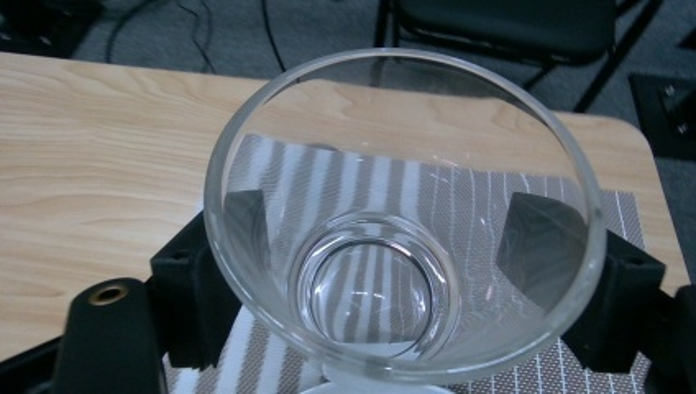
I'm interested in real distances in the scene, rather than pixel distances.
The straight-line distance between the spot at (565, 28) and the spot at (616, 89) is 78.6 cm.
The spot at (565, 28) lies at roughly 56.9 cm from the camera.
Seen from the camera, the spot at (386, 17) lies at a depth of 67.2 cm.
The straight-line distance between the spot at (618, 278) and the spot at (655, 127) is 136.4 cm.
